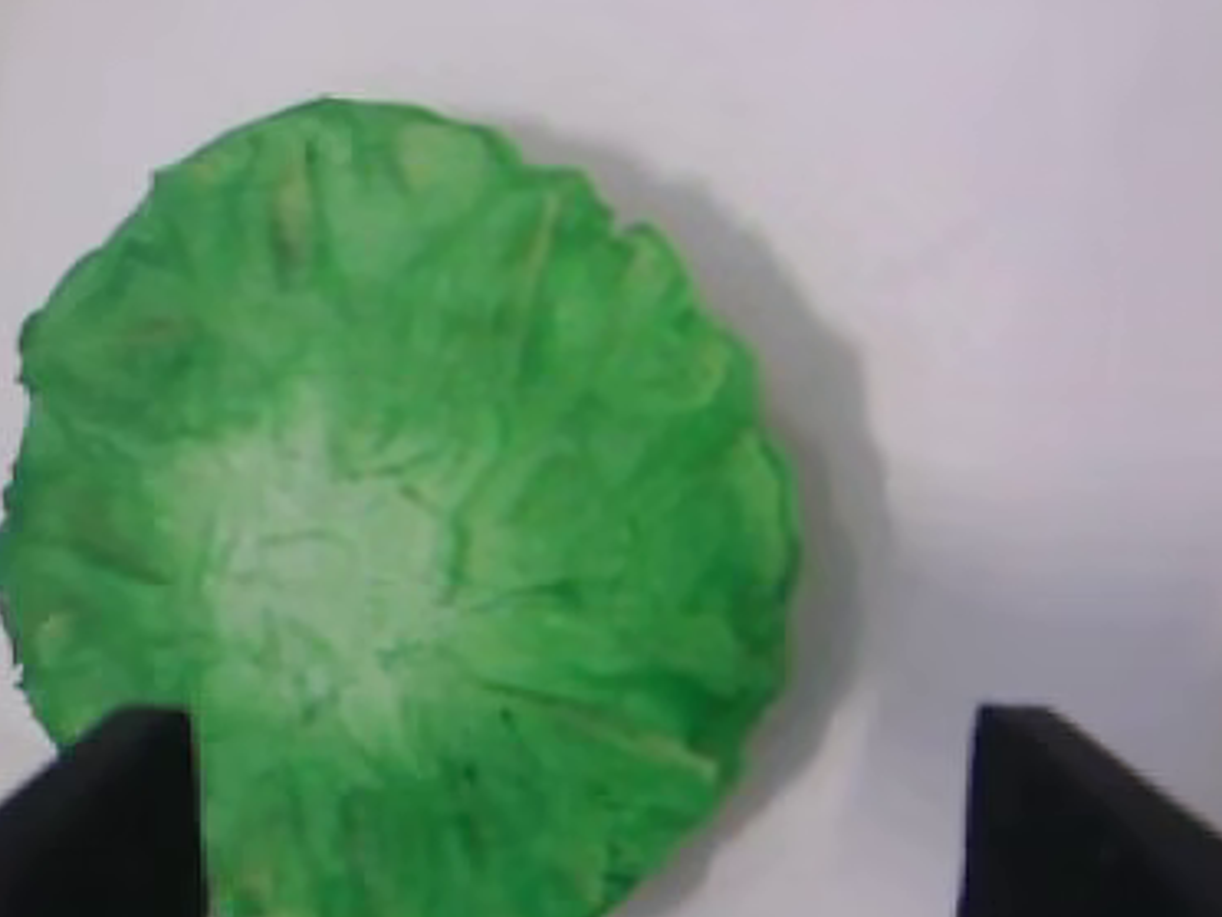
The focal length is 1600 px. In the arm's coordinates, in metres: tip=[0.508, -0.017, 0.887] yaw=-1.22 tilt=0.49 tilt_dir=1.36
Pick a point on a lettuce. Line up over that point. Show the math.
Lettuce: at (395, 537)
Spot straight below the gripper: (881, 586)
Error right in the picture: about -0.055 m
Error up in the picture: about 0.007 m
Picture right, in the arm's axes = (cos(yaw), sin(yaw)) = (cos(-1.22), sin(-1.22)) = (0.344, -0.939)
Picture up, in the arm's axes = (-sin(yaw), cos(yaw)) = (0.939, 0.344)
Move = error right * picture right + error up * picture up = -0.055 * (0.344, -0.939) + 0.007 * (0.939, 0.344) = (-0.012, 0.054) m
New position = tip + move = (0.508, -0.017) + (-0.012, 0.054) = (0.496, 0.037) m
Length of the move = sqrt((-0.012)^2 + 0.054^2) = 0.055 m
Lined up before the move (within 0.02 m)? 0.055 >= 0.02, so no
